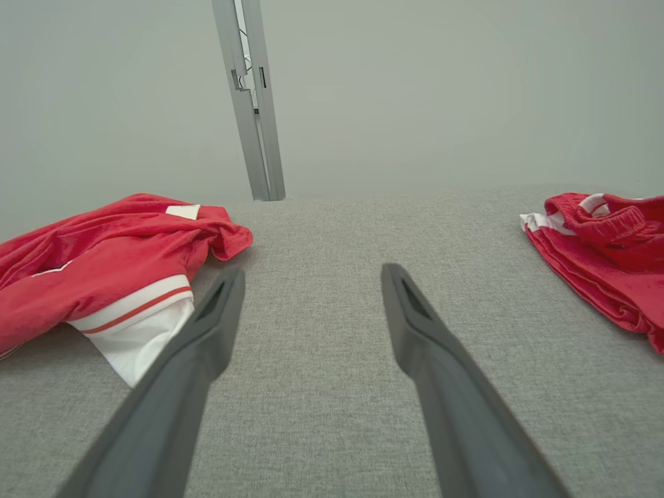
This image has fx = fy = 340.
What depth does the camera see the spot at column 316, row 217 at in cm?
About 39.0 cm

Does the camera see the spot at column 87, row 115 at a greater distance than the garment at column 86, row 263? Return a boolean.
True

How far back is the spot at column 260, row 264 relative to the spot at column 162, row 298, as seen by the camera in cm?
About 9.2 cm

